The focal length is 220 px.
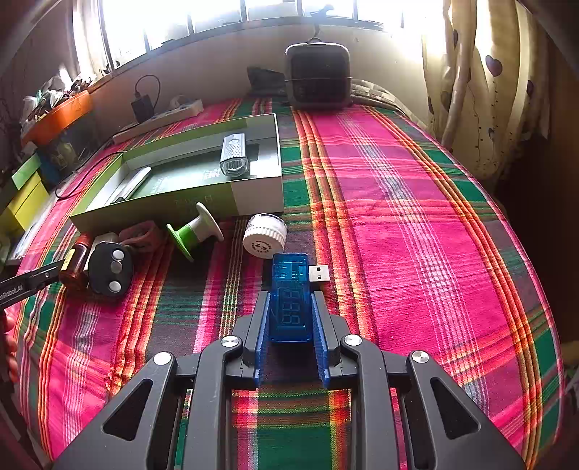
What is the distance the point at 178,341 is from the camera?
0.117 m

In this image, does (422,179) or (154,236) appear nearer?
(154,236)

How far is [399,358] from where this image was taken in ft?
0.225

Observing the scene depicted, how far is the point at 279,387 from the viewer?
0.099 meters

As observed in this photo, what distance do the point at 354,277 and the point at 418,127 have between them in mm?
341

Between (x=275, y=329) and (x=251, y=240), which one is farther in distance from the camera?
(x=251, y=240)

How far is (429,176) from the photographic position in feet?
0.673

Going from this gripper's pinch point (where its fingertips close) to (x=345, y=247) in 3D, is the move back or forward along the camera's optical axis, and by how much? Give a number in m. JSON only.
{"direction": "forward", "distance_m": 0.025}

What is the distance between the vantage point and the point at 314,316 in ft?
0.337

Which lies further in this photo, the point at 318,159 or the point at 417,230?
the point at 318,159

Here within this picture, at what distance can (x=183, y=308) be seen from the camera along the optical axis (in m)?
0.132

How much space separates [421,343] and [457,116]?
0.488m

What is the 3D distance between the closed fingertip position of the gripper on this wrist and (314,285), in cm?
2.0

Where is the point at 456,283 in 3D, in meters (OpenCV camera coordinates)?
(0.121, 0.029, 0.124)

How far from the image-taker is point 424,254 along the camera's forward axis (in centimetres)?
14.3

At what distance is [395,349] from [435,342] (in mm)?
28

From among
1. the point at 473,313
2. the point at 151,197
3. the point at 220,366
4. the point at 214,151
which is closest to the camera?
the point at 220,366

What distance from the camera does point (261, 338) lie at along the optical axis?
0.269 feet

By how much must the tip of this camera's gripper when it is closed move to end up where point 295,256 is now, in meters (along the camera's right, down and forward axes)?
(0.003, -0.029, 0.005)

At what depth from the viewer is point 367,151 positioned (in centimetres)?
24.2

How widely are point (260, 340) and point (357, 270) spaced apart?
0.084m

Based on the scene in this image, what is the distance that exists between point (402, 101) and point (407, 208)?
517 millimetres

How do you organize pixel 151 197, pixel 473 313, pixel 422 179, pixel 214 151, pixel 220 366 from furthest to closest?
pixel 214 151
pixel 422 179
pixel 151 197
pixel 473 313
pixel 220 366

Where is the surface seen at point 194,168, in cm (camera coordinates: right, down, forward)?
(-11.3, -8.9, 24.0)

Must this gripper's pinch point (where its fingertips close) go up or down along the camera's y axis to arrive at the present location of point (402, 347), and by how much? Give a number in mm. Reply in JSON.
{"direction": "down", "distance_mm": 23}

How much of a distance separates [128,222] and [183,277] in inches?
3.54

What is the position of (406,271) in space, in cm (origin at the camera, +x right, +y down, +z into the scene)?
(8.1, 1.9, 13.6)
